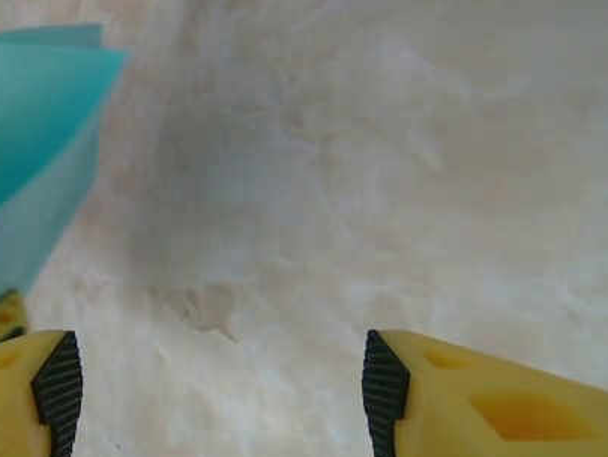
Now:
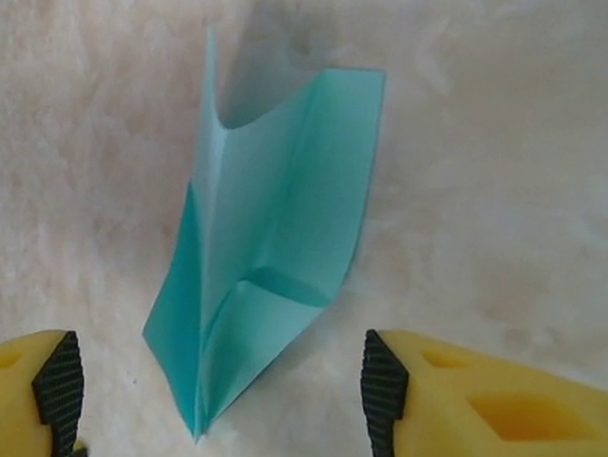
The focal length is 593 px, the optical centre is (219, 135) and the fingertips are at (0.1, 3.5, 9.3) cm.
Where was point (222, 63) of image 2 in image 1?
[214, 132]
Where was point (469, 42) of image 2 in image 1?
[457, 124]
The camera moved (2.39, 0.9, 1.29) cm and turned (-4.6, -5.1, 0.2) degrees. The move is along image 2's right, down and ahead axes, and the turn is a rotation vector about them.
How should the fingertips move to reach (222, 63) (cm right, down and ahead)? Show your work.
Match in image 1: (214, 132)
Lens distortion: small
Corrected for the turn = (214, 132) rotated by (4.6, 5.1, -0.2) degrees = (267, 84)
Shift in x = 267 - 222 = 45 px
Pixels from centre = 267 - 219 = 48 px
Depth = (focal length · move right - pixels from centre · move ahead) / shift = (593 · 2.39 - 48 · 1.29) / 45 = (1417.27 - 61.92) / 45 = 1355.35 / 45 = 30.1 cm
Right of the camera = (x - centre x) · depth / focal length = (222 - 219) · 30.1 / 593 = 0.2 cm
Down from the camera = (y - centre y) · depth / focal length = (63 - 135) · 30.1 / 593 = -3.7 cm
From the fingertips = (right, down, depth) - fingertips = (0.2, -3.7, 30.1) - (0.1, 3.5, 9.3) = (0.1, -7.2, 20.8) cm
Between the fingers? no
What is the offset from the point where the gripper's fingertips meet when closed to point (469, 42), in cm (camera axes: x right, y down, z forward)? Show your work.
Match in image 1: (457, 124)
Lens distortion: small
Corrected for the turn = (457, 124) rotated by (4.6, 5.1, -0.2) degrees = (522, 74)
Shift in x = 522 - 469 = 53 px
Pixels from centre = 522 - 219 = 303 px
Depth = (focal length · move right - pixels from centre · move ahead) / shift = (593 · 2.39 - 303 · 1.29) / 53 = (1417.27 - 390.87) / 53 = 1026.4 / 53 = 19.4 cm
Right of the camera = (x - centre x) · depth / focal length = (469 - 219) · 19.4 / 593 = 8.2 cm
Down from the camera = (y - centre y) · depth / focal length = (42 - 135) · 19.4 / 593 = -3.0 cm
From the fingertips = (right, down, depth) - fingertips = (8.2, -3.0, 19.4) - (0.1, 3.5, 9.3) = (8.1, -6.5, 10.1) cm
Between the fingers? no
